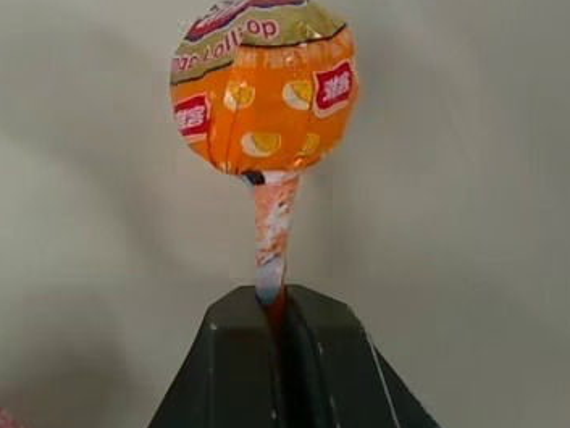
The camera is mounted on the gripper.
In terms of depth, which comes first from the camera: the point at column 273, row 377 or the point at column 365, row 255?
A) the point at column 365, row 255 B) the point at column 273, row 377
B) the point at column 273, row 377
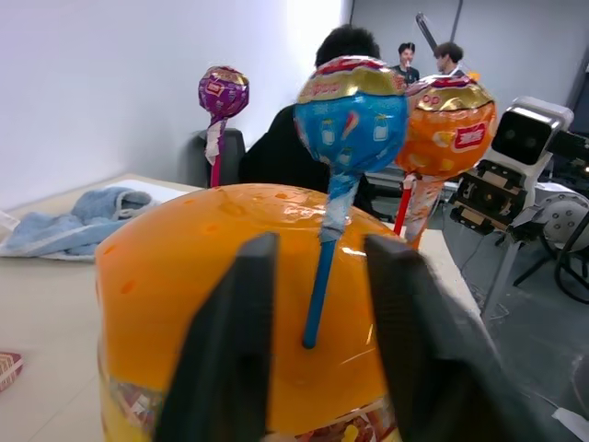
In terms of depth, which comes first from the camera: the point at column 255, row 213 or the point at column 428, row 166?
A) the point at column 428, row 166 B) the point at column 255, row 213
B) the point at column 255, row 213
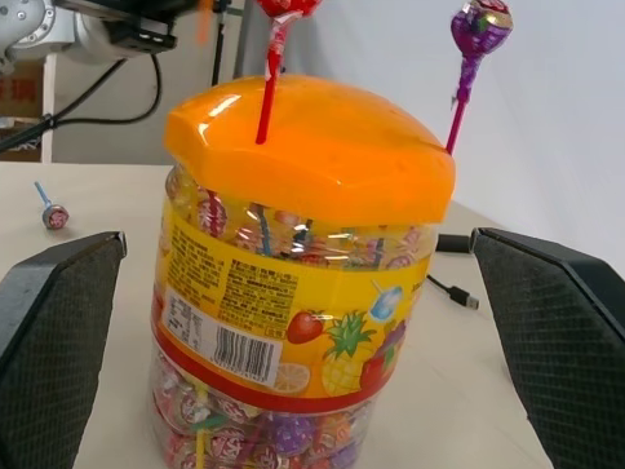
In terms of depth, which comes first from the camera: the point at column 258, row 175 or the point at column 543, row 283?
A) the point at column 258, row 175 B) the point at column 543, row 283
B) the point at column 543, row 283
